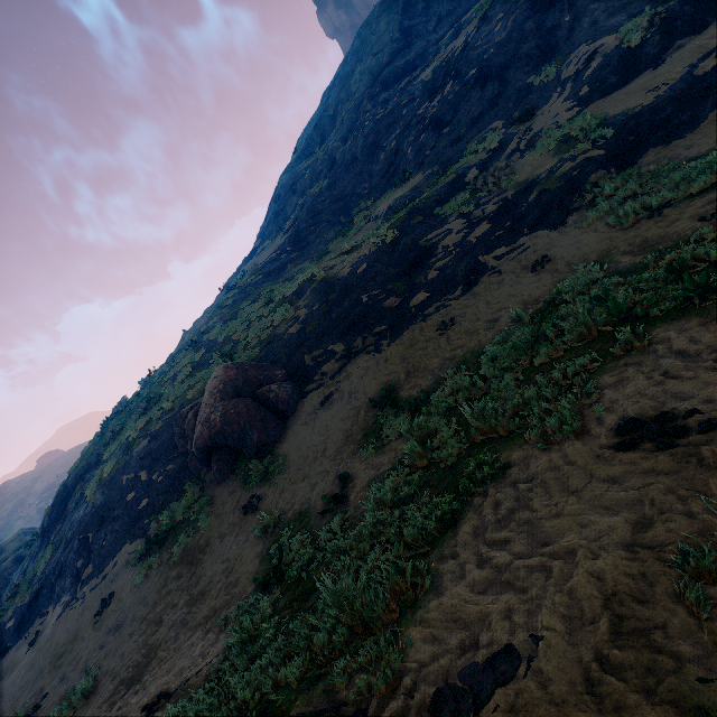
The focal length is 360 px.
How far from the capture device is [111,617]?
9742 mm

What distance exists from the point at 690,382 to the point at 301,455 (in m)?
7.95

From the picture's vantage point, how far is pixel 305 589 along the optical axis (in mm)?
4625

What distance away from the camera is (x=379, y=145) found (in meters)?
24.6

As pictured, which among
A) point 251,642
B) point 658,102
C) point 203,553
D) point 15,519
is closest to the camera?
point 251,642

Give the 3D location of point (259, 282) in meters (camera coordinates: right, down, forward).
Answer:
(-6.67, -5.09, 24.11)

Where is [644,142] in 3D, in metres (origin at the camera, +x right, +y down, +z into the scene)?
(7.63, -5.75, 9.55)

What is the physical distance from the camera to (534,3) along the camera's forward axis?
1722 cm

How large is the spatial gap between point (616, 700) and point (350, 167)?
2938 cm

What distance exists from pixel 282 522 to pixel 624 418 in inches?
251

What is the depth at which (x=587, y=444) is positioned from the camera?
356cm

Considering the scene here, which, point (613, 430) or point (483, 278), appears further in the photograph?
point (483, 278)

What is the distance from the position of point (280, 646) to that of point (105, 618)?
33.0 feet

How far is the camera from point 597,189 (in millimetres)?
9617

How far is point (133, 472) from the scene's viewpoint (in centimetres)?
1481

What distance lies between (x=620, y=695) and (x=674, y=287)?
500 centimetres

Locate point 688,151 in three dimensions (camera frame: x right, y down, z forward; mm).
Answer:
(7636, -4784, 8297)

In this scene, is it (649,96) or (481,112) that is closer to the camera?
(649,96)

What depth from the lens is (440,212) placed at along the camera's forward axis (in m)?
13.9

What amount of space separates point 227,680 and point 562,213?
1202 centimetres

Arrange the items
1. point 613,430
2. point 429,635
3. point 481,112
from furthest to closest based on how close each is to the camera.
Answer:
point 481,112 > point 613,430 > point 429,635

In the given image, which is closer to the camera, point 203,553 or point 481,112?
point 203,553

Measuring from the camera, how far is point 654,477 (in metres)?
2.71
